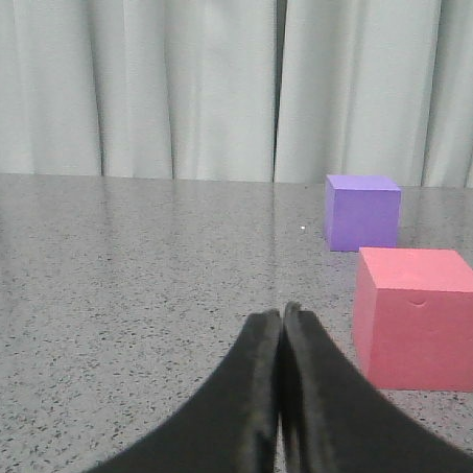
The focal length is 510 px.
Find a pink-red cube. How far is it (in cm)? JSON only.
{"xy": [422, 303], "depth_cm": 26.1}
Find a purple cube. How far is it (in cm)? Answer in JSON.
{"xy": [361, 204], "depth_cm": 46.0}
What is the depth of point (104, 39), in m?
0.679
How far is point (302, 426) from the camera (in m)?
0.079
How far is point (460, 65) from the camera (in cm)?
68.2
